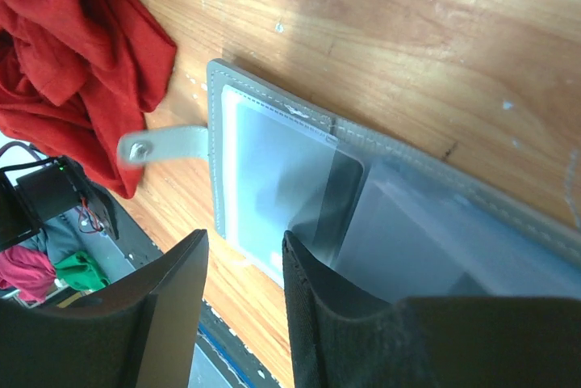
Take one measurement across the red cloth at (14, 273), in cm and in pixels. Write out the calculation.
True size: about 10.1 cm
Opposite edges: (7, 288), (27, 248)
Size in the image = sqrt((27 - 7)^2 + (288 - 248)^2) = 45 px
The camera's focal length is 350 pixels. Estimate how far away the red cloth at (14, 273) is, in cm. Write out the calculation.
Depth = focal length * true size / size in the image = 350 * 10.1 / 45 = 78.6 cm
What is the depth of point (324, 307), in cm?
6.9
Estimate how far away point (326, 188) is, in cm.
12.2
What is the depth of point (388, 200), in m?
0.096
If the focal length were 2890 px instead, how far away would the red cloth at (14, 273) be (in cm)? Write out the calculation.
Depth = focal length * true size / size in the image = 2890 * 10.1 / 45 = 648.6 cm
